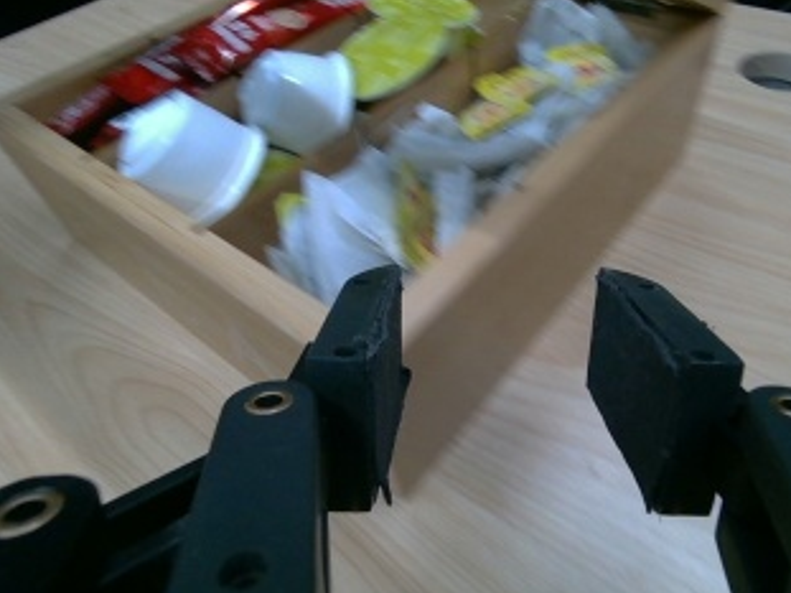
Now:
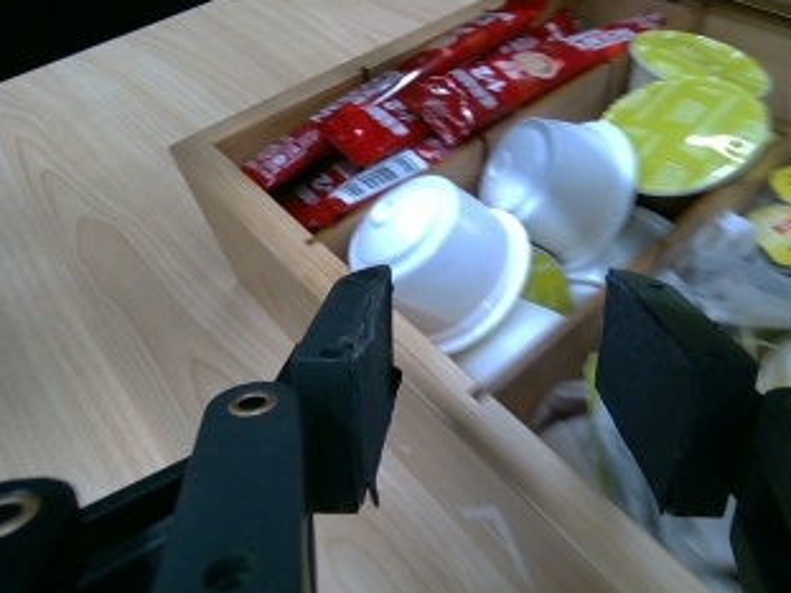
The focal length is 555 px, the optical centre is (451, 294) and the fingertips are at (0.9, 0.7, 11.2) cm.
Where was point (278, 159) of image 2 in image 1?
[73, 111]
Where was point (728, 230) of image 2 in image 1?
[424, 117]
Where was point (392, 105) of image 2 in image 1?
[167, 59]
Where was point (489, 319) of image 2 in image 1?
[229, 194]
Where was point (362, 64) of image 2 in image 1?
[152, 35]
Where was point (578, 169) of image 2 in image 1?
[303, 84]
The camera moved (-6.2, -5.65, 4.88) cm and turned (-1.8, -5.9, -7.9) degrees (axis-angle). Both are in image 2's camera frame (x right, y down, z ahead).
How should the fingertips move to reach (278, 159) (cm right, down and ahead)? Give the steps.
In image 1: (73, 111)
Lens distortion: small
Corrected for the turn = (73, 111) rotated by (1.8, 5.9, 7.9) degrees = (175, 59)
Parallax in x = 175 - 278 = -103 px
Pixels from centre = 175 - 451 = -276 px
Depth = (focal length * move right - pixels from centre * move ahead) / parallax = (555 * (-6.2) - (-276) * 4.88) / (-103) = (-3441 - (-1346.88)) / (-103) = -2094.12 / (-103) = 20.3 cm
Right of the camera = (x - centre x) * depth / focal length = (278 - 451) * 20.3 / 555 = -6.3 cm
Down from the camera = (y - centre y) * depth / focal length = (159 - 294) * 20.3 / 555 = -4.9 cm
From the fingertips = (right, down, depth) - fingertips = (-6.3, -4.9, 20.3) - (0.9, 0.7, 11.2) = (-7.2, -5.6, 9.1) cm
Between the fingers? no
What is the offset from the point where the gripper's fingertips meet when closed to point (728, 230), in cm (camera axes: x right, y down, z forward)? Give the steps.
In image 1: (424, 117)
Lens distortion: small
Corrected for the turn = (424, 117) rotated by (1.8, 5.9, 7.9) degrees = (507, 99)
Parallax in x = 507 - 728 = -221 px
Pixels from centre = 507 - 451 = 56 px
Depth = (focal length * move right - pixels from centre * move ahead) / parallax = (555 * (-6.2) - 56 * 4.88) / (-221) = (-3441 - 273.28) / (-221) = -3714.28 / (-221) = 16.8 cm
Right of the camera = (x - centre x) * depth / focal length = (728 - 451) * 16.8 / 555 = 8.4 cm
Down from the camera = (y - centre y) * depth / focal length = (230 - 294) * 16.8 / 555 = -1.9 cm
From the fingertips = (right, down, depth) - fingertips = (8.4, -1.9, 16.8) - (0.9, 0.7, 11.2) = (7.5, -2.6, 5.6) cm
Between the fingers? no
